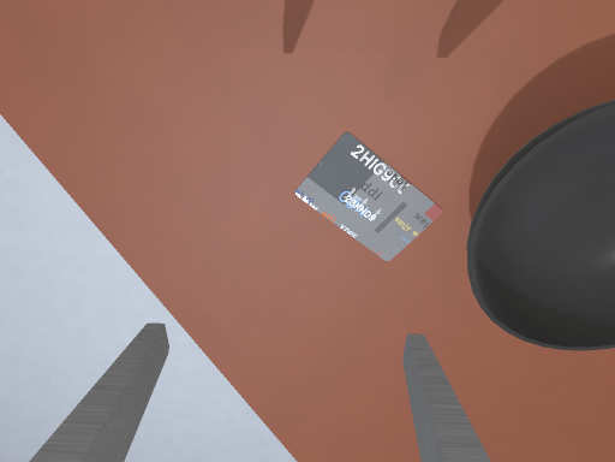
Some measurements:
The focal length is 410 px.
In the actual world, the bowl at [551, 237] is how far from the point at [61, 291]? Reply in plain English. It comes to 159.4 cm.
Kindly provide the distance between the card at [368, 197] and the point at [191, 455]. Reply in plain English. Around 205.4 cm, point to point.
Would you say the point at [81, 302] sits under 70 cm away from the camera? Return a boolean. False
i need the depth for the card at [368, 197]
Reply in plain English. Close to 26.9 cm.
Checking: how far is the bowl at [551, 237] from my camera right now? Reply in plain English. 27.3 cm, roughly.
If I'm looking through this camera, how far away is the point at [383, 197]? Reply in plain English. Around 26.9 cm.
